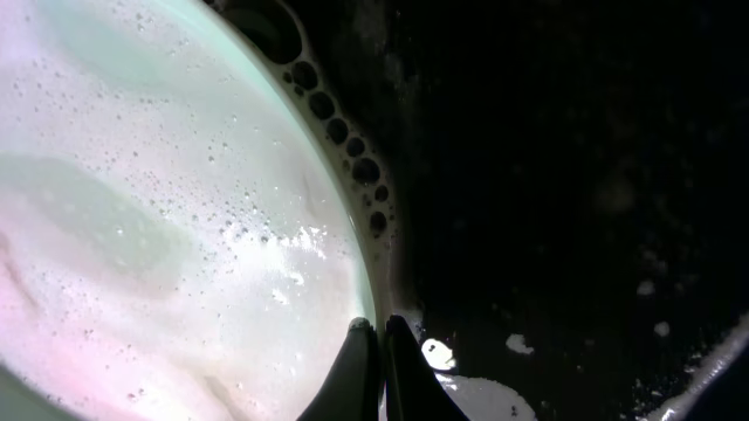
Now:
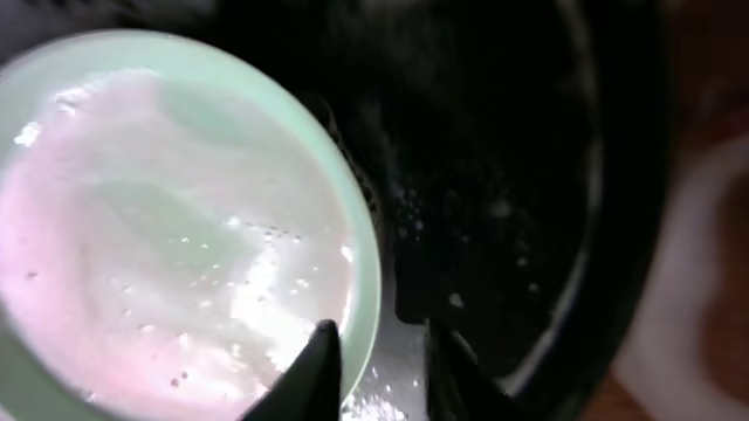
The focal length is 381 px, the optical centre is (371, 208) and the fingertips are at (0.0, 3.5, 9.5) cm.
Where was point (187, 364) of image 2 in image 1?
[141, 380]
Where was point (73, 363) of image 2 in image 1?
[28, 362]
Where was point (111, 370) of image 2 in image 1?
[68, 375]
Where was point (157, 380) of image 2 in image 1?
[114, 392]
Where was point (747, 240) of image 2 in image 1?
out of view
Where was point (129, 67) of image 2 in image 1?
out of view
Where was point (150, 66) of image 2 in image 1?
out of view
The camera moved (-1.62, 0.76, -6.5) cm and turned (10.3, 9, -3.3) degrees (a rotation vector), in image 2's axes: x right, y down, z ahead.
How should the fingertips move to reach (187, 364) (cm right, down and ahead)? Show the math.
Match in image 1: (141, 380)
Lens distortion: small
Corrected for the turn = (141, 380) rotated by (-10.3, -9, 3.3) degrees = (1, 482)
Disparity in x = 1 - 187 = -186 px
Pixels from centre = 1 - 371 = -370 px
Depth = (focal length * move right - pixels from centre * move ahead) / disparity = (381 * (-1.62) - (-370) * (-6.5)) / (-186) = (-617.22 - 2405) / (-186) = -3022.22 / (-186) = 16.2 cm
Right of the camera = (x - centre x) * depth / focal length = (187 - 371) * 16.2 / 381 = -7.8 cm
Down from the camera = (y - centre y) * depth / focal length = (364 - 208) * 16.2 / 381 = 6.6 cm
From the fingertips = (right, down, depth) - fingertips = (-7.8, 6.6, 16.2) - (0.0, 3.5, 9.5) = (-7.8, 3.1, 6.7) cm
Is that point where the fingertips would close? no
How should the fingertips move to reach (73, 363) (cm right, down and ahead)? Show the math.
Match in image 1: (28, 362)
Lens distortion: small
Corrected for the turn = (28, 362) rotated by (-10.3, -9, 3.3) degrees = (-162, 461)
Disparity in x = -162 - 73 = -235 px
Pixels from centre = -162 - 371 = -533 px
Depth = (focal length * move right - pixels from centre * move ahead) / disparity = (381 * (-1.62) - (-533) * (-6.5)) / (-235) = (-617.22 - 3464.5) / (-235) = -4081.72 / (-235) = 17.4 cm
Right of the camera ≈ -13.8 cm
Down from the camera ≈ 7.2 cm
From the fingertips = (right, down, depth) - fingertips = (-13.8, 7.2, 17.4) - (0.0, 3.5, 9.5) = (-13.8, 3.7, 7.9) cm
Is that point where the fingertips would close? no
